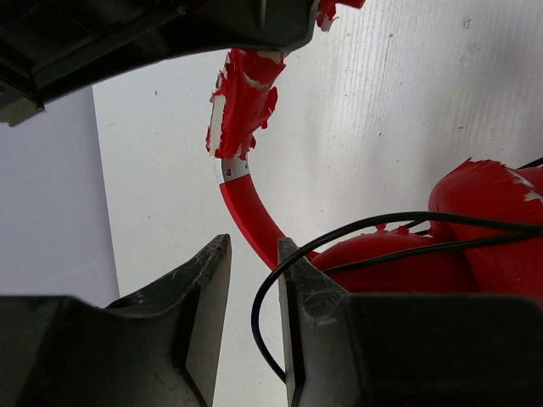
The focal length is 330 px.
### Camera-wise, the headband at (x=246, y=212) or the ear cups at (x=399, y=262), which is closer?
the ear cups

### Is the spot at (x=40, y=25) at less than 3.4 centimetres from the camera? Answer yes or no.
no

### I'm trying to figure out if the spot at (x=212, y=165) or the spot at (x=255, y=194) is closer to the camera. Which?
the spot at (x=255, y=194)

### How much distance separates the camera from the spot at (x=445, y=102)?
22.3 centimetres

